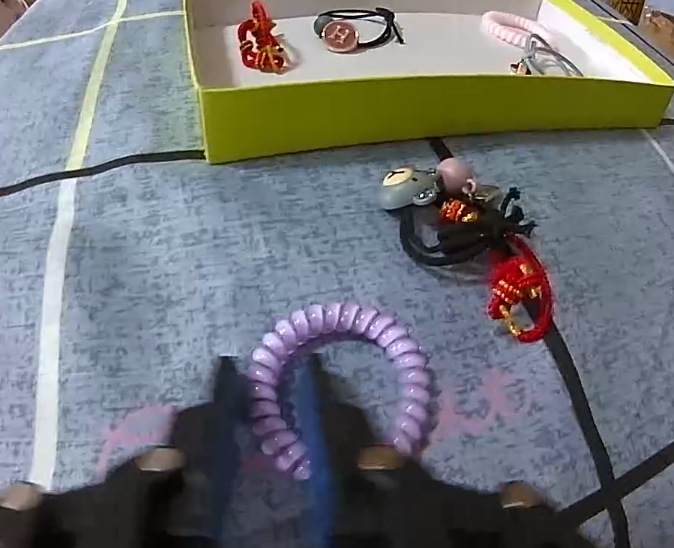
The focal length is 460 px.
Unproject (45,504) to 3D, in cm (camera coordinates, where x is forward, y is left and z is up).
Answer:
(6.1, 4.8, -4.1)

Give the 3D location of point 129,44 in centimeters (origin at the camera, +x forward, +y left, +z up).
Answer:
(23.6, 12.3, 14.1)

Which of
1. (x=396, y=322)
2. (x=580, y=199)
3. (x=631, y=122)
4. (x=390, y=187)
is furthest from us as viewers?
(x=631, y=122)

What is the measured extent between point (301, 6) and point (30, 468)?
286 mm

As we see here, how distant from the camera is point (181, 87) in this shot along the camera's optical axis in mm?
209

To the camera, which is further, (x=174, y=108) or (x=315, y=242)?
(x=174, y=108)

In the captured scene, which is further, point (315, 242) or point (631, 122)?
point (631, 122)

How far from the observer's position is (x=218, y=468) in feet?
0.268

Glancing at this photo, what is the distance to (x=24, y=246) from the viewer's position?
13.9 cm

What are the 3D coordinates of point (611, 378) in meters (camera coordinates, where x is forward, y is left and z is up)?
(0.131, -0.092, -0.035)

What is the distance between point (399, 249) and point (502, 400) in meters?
0.061

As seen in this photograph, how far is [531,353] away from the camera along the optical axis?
13.5cm

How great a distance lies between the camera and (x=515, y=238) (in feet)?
0.514

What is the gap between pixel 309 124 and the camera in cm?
17.0

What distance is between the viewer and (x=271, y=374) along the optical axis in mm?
125

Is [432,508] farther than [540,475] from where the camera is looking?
No

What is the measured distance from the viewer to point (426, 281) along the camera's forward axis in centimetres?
15.0

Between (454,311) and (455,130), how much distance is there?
0.293ft

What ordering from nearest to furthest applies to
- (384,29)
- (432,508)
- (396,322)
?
1. (432,508)
2. (396,322)
3. (384,29)

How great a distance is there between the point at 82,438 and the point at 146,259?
0.064 metres

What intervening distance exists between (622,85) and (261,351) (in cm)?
22.1

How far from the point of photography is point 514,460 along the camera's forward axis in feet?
0.373

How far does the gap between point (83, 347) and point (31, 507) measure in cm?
7.2
